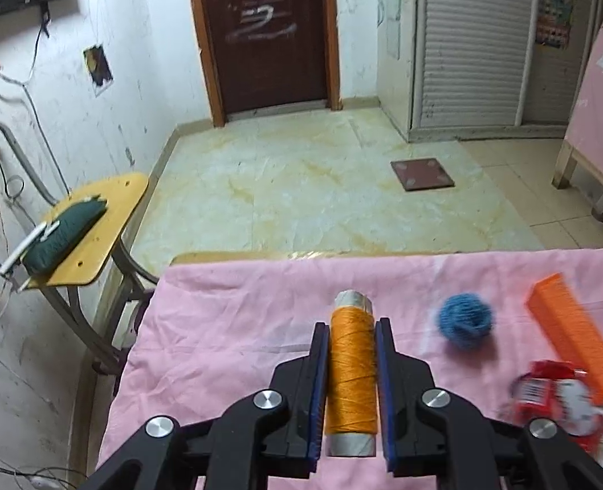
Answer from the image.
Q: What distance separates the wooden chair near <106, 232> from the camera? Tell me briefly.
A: The distance between the lens and the wooden chair near <106, 232> is 26.2 inches.
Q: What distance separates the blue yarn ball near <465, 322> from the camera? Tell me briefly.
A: The distance between the lens and the blue yarn ball near <465, 322> is 6.9 inches.
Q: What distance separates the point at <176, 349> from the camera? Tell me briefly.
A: The distance between the lens and the point at <176, 349> is 8.5 inches.
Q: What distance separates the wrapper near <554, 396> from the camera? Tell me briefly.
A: The distance between the lens and the wrapper near <554, 396> is 4.6 inches.
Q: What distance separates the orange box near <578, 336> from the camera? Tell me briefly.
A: The distance between the lens and the orange box near <578, 336> is 6.1 inches.
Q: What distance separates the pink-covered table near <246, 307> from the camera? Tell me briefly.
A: The distance between the lens and the pink-covered table near <246, 307> is 9.2 inches.
